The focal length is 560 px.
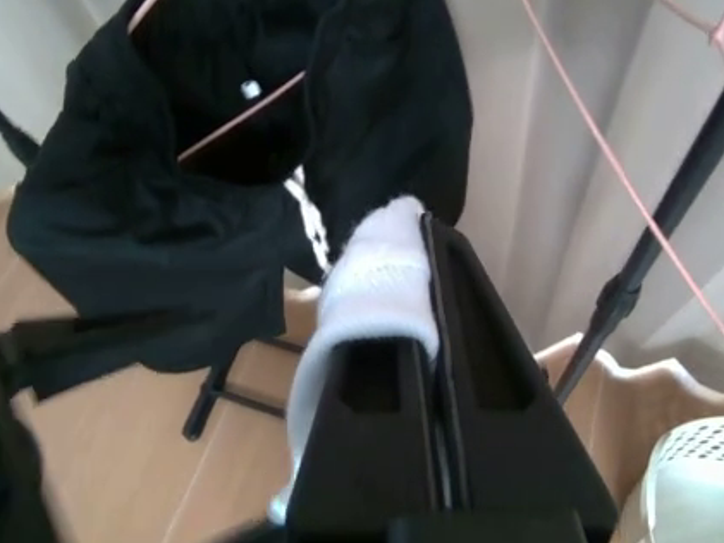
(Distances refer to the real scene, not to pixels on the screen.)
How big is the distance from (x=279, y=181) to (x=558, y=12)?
34.9 centimetres

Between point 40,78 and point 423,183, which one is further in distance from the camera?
point 40,78

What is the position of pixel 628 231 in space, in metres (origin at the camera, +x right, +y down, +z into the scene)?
(0.418, -0.064, 0.860)

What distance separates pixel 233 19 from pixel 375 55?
0.408 ft

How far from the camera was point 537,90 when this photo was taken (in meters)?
0.684

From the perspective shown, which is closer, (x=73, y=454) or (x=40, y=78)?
(x=40, y=78)

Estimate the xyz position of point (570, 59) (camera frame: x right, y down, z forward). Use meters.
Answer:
(0.239, -0.245, 0.628)

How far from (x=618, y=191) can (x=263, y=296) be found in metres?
0.514

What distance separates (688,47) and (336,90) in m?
0.372

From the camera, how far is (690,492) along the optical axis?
1171 millimetres

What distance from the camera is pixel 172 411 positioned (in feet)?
4.656

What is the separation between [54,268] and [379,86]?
335 mm

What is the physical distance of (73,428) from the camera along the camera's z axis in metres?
1.429

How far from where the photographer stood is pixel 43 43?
98.2 cm

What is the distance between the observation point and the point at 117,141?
1.457 feet

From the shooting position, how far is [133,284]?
1.808 feet

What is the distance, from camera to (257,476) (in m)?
1.310

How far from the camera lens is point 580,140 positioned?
722 millimetres

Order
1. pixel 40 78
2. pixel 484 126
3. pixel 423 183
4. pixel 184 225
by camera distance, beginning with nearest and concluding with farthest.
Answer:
pixel 184 225
pixel 423 183
pixel 484 126
pixel 40 78

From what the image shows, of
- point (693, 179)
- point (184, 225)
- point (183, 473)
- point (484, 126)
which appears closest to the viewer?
point (693, 179)

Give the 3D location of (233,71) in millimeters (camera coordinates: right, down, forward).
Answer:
(-110, -172, 475)

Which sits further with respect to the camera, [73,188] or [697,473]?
[697,473]

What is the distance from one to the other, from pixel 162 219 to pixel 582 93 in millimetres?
499
